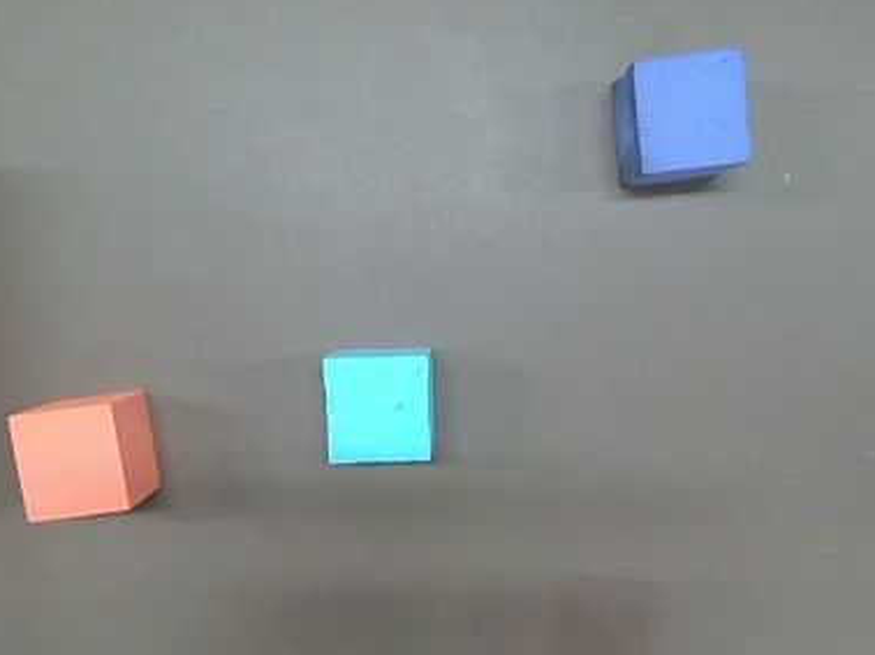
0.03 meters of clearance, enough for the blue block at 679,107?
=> No.
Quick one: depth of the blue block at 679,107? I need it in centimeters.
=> 47.2 centimeters.
